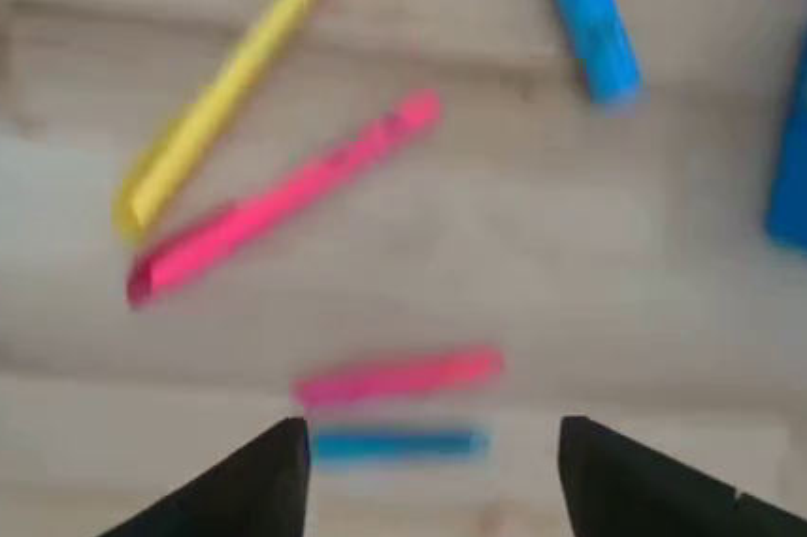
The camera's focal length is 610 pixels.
Would sliding the short pink marker seen at (464, 368) rightward in the image start closing the horizontal gap to the blue marker seen at (611, 70)?
Yes.

In top-left-origin pixel coordinates, is the y of the short pink marker seen at (464, 368) minus the y of the blue marker seen at (611, 70) negative or positive?
Positive.

To drag the blue marker seen at (611, 70) away from the yellow marker seen at (172, 159), should I pull it rightward in the picture?
Yes.

If the short pink marker seen at (464, 368) drifted to the left in the image, would it gain clearance from the yellow marker seen at (172, 159)?
No.

